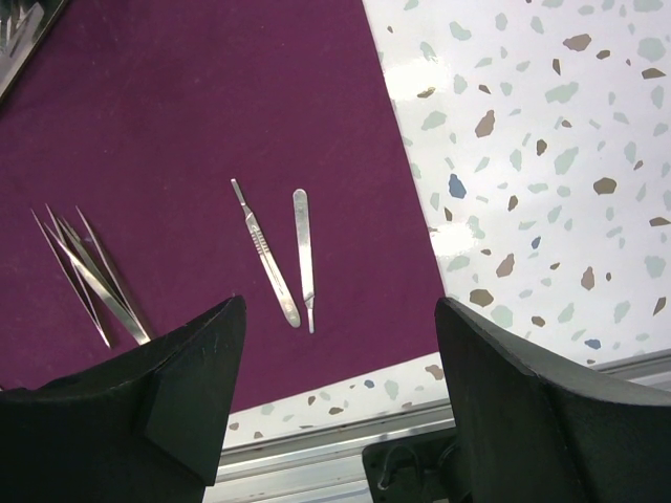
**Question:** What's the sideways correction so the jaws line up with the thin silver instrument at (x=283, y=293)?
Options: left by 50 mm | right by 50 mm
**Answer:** left by 50 mm

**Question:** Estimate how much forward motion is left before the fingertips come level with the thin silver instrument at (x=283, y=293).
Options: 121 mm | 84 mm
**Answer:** 121 mm

